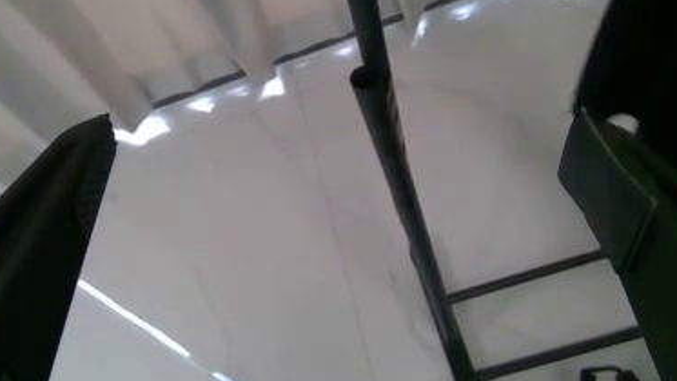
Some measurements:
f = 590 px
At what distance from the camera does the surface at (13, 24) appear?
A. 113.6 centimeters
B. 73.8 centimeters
A. 113.6 centimeters
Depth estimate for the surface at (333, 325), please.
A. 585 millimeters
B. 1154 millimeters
B. 1154 millimeters
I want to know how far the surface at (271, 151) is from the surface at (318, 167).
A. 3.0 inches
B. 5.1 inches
B. 5.1 inches
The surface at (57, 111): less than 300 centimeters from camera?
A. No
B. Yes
B. Yes
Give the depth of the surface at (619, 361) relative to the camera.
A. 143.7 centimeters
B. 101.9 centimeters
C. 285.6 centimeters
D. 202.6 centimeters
B. 101.9 centimeters
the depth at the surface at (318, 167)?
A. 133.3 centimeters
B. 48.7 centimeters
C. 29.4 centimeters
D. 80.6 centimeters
A. 133.3 centimeters
